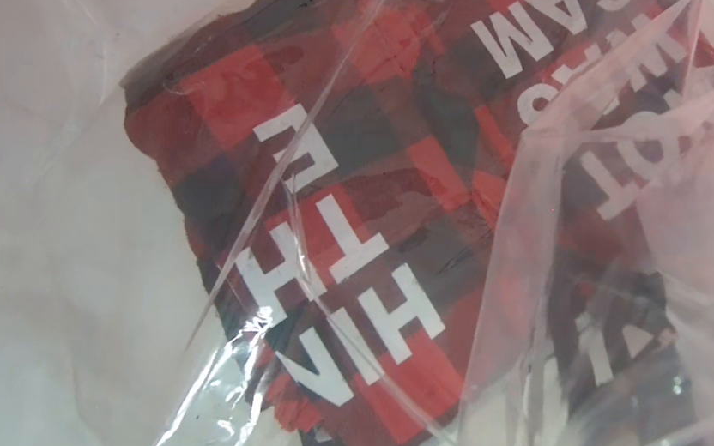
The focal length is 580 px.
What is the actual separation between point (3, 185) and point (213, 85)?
4.97 inches

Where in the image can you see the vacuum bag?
[602, 180]

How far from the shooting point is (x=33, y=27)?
40.7 centimetres

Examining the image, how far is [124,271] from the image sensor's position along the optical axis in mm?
355

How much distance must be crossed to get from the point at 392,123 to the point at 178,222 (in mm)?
131

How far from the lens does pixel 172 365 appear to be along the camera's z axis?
1.108 ft

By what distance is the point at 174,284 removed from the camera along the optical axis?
0.350 metres

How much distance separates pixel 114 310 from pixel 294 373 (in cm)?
10.5

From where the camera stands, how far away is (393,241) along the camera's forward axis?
0.295m

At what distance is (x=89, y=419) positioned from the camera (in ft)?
1.099

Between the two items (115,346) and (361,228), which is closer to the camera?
(361,228)

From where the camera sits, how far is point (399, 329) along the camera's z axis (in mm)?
288

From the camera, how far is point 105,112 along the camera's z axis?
1.265ft

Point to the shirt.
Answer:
(327, 128)

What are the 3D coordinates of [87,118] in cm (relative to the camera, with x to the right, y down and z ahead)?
(-14.4, -5.8, 38.6)

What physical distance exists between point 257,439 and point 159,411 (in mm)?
50

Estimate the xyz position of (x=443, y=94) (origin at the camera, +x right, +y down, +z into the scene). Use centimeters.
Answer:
(4.9, -6.7, 31.5)
